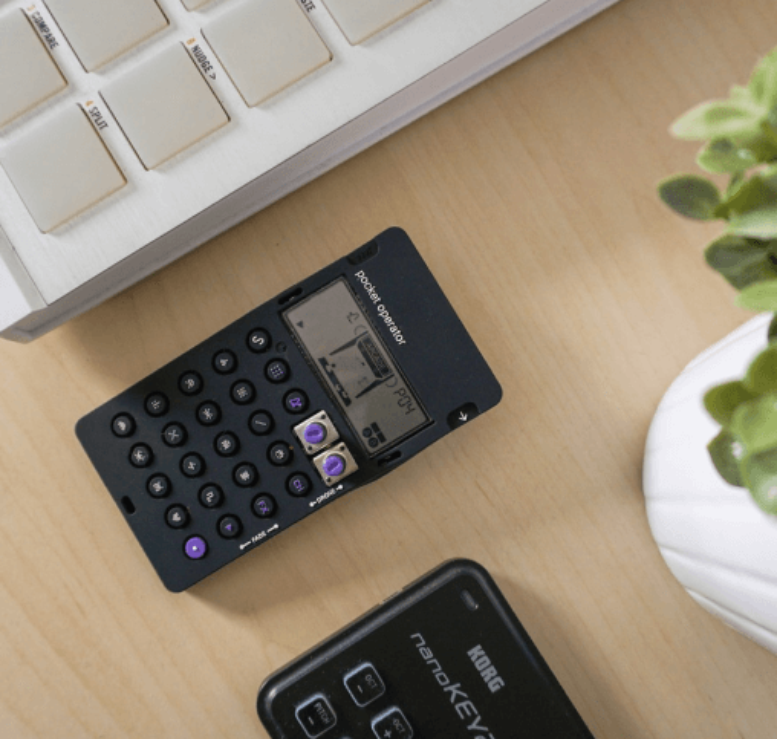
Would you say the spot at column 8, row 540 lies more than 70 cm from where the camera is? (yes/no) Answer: No.
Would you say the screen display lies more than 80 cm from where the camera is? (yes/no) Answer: No.
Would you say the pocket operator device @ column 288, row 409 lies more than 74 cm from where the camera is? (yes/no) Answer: No.
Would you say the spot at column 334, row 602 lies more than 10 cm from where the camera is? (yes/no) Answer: Yes.
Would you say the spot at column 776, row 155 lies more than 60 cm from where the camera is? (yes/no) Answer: No.
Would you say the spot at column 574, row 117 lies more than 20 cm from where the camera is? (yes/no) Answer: Yes.
